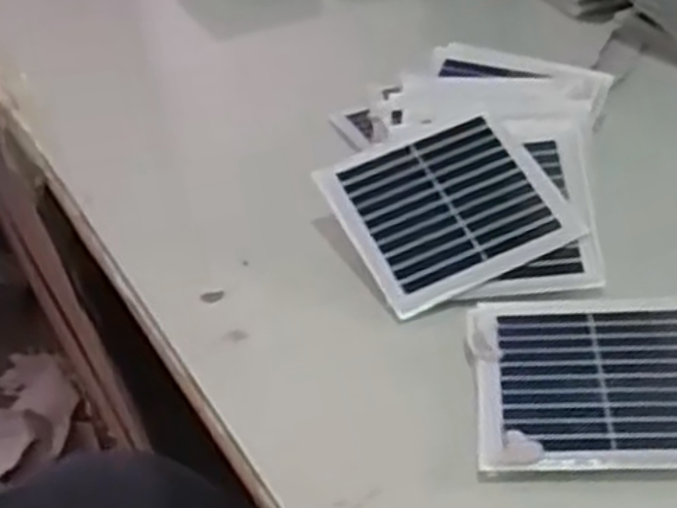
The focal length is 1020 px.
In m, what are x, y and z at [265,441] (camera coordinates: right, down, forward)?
(-0.027, 0.071, 0.389)

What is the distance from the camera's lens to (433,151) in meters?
0.49

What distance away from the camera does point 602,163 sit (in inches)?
22.82

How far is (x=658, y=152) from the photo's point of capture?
22.39 inches

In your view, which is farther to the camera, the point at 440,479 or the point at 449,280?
the point at 449,280

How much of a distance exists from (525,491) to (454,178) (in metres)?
0.18

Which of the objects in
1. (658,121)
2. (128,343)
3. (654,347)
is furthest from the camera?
(128,343)

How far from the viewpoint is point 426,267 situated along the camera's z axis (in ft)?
1.48

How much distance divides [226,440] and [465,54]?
276 mm

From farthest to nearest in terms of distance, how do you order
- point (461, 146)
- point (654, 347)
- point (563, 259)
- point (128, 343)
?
point (128, 343) > point (461, 146) > point (563, 259) > point (654, 347)

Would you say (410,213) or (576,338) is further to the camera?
(410,213)

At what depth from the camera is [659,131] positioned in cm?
57.9

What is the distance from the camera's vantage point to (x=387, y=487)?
361 mm

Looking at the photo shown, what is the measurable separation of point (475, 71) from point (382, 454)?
0.26 m

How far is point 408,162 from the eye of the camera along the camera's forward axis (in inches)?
19.18

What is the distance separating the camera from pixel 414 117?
0.52 meters

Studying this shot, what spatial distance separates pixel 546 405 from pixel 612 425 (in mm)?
26

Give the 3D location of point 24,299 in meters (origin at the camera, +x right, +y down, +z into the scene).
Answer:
(-0.513, 0.077, 1.732)

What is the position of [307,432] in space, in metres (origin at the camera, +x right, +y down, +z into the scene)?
(-0.012, 0.068, 0.388)

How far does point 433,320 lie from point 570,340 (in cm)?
5.9

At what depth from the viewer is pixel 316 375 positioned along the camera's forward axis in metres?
0.41

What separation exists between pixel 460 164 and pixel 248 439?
175 millimetres
